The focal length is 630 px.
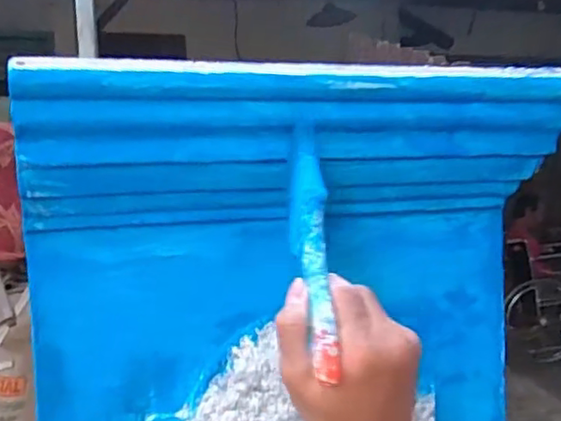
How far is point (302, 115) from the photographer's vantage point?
18.80 inches

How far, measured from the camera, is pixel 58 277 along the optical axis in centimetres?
48.8

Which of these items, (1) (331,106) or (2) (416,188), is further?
(2) (416,188)

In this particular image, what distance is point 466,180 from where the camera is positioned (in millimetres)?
579

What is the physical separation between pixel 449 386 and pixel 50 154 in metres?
0.409

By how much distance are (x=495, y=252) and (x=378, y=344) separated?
30.1cm

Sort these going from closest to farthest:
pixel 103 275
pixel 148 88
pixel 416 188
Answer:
pixel 148 88, pixel 103 275, pixel 416 188

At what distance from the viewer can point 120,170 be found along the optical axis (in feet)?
1.578

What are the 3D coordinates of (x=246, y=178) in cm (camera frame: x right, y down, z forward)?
(-2.8, -2.6, 50.7)

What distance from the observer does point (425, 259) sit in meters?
0.585

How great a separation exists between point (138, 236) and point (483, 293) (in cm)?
32.6

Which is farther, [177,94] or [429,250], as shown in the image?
[429,250]

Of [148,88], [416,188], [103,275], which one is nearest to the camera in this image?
[148,88]

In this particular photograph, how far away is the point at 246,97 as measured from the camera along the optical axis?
0.478 m

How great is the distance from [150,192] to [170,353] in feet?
0.445

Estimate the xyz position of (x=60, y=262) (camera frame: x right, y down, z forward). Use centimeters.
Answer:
(-17.2, 4.1, 48.8)

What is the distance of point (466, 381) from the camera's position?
0.592 m

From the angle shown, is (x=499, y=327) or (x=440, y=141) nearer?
(x=440, y=141)

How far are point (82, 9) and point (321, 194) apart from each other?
971 mm

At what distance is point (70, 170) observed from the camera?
465 mm

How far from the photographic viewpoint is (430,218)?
58.6 cm

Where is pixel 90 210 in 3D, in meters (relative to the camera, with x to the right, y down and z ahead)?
(-0.148, 0.000, 0.487)

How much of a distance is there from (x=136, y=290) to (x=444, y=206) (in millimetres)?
289
